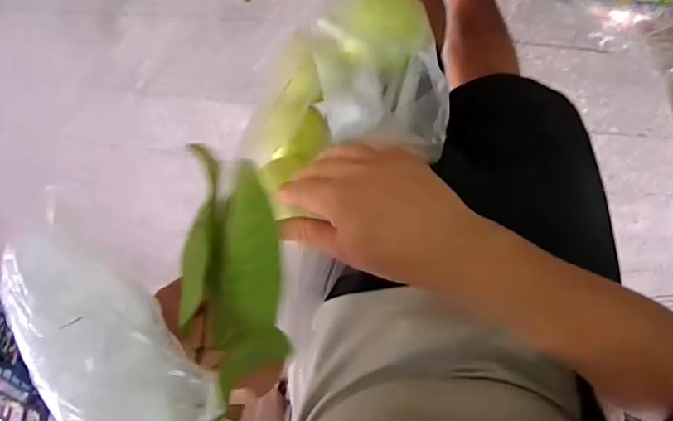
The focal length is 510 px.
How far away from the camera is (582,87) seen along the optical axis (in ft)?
3.88

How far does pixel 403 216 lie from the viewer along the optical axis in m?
0.35

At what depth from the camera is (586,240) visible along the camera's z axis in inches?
20.06

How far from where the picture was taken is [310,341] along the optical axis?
50.0 centimetres

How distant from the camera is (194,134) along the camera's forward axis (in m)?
1.54

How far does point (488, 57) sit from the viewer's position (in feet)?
2.36

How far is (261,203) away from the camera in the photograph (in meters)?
0.20

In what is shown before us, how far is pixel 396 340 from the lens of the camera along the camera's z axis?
1.479 ft

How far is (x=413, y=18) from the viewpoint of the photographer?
0.40m
